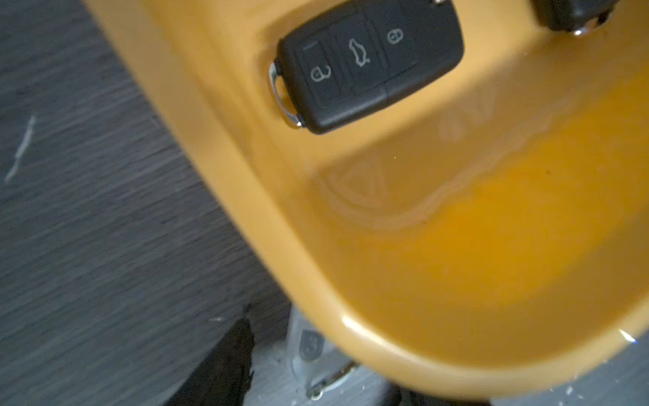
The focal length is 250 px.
Tell me how far into the scene the black flip key at (369, 56) sits, measured from the camera. Use inches. Digits only. Answer: 3.0
distance from camera to the point at (96, 295)? Use inches. Digits only. Answer: 3.5
how far away is the point at (51, 307) from the camera in this shot
Use inches. Digits only. Answer: 3.4
